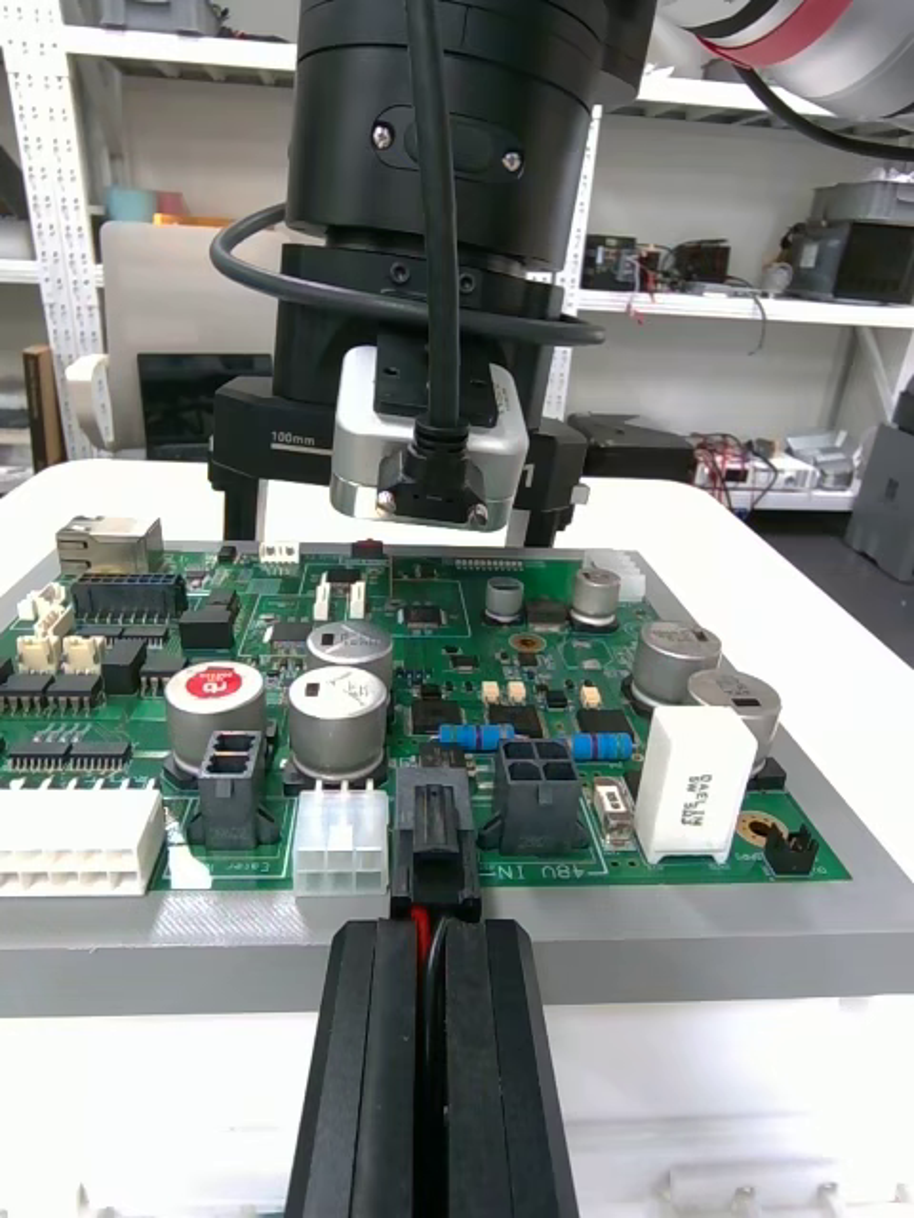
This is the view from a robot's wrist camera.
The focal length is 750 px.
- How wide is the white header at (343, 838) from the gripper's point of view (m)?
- About 0.014 meters.
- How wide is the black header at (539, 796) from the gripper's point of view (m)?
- About 0.014 meters.
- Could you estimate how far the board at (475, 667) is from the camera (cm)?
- Maybe 17.5 centimeters.
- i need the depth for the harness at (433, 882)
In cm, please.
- Its depth is about 10.6 centimeters.
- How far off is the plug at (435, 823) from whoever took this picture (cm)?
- Roughly 11.2 centimeters.
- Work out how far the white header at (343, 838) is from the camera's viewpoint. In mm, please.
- 111 millimeters.
